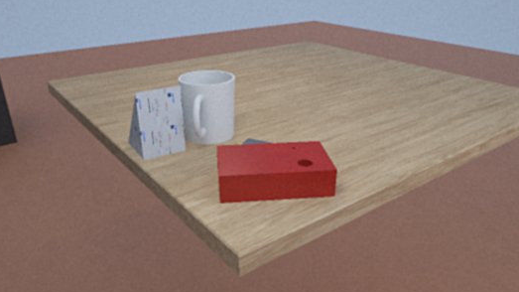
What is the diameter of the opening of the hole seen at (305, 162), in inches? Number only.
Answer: 0.8
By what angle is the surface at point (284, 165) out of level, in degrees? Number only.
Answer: 0
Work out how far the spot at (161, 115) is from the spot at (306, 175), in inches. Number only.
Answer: 9.6
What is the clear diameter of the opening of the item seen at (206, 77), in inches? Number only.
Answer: 3.4
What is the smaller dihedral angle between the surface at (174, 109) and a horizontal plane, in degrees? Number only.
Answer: 90
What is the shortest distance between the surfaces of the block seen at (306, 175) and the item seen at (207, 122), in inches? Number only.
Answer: 2.4
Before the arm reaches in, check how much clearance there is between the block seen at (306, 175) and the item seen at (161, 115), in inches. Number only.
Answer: 3.5
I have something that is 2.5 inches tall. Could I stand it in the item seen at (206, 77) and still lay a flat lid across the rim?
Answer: yep
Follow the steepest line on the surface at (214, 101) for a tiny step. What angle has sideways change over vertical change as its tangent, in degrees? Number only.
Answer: 2
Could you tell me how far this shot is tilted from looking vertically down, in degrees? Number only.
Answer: 66
